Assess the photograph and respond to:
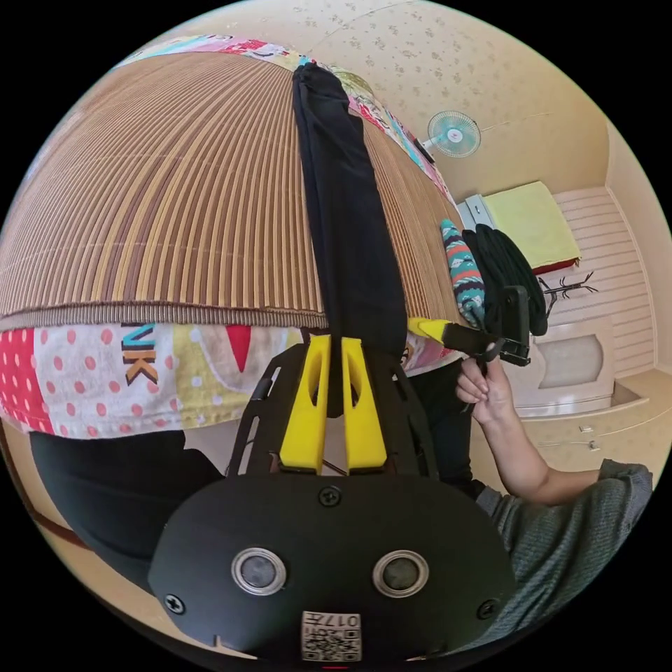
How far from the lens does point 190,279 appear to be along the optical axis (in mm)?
105

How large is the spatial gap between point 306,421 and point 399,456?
0.04m

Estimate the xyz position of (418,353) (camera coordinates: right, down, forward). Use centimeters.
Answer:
(12.9, 1.8, 30.8)

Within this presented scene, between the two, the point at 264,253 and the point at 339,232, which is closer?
the point at 264,253

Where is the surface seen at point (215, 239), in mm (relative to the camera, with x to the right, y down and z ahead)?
(-93, -77, 118)

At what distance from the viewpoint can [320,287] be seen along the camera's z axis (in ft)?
0.58

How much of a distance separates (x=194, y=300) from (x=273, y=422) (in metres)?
0.10

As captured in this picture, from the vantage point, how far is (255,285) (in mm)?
137

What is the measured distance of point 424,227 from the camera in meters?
0.42

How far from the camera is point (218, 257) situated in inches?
4.68

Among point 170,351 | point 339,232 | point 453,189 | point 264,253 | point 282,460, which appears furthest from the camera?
point 453,189

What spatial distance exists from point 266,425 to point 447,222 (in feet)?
2.49

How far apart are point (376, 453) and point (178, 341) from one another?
0.428 feet

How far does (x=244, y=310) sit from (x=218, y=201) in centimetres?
10.1

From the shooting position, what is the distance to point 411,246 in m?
0.33

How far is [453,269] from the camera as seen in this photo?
19.83 inches

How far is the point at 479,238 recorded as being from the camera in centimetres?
47.8

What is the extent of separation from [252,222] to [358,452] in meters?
0.18

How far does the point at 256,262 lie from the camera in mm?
139

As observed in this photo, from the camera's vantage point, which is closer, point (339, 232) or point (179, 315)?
point (179, 315)

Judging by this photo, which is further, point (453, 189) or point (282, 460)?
point (453, 189)

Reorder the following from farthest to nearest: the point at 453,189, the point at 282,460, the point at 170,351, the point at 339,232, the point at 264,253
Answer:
the point at 453,189 > the point at 339,232 > the point at 264,253 > the point at 170,351 > the point at 282,460

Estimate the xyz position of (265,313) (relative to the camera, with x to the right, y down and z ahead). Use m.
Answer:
(-0.056, -0.022, 0.141)
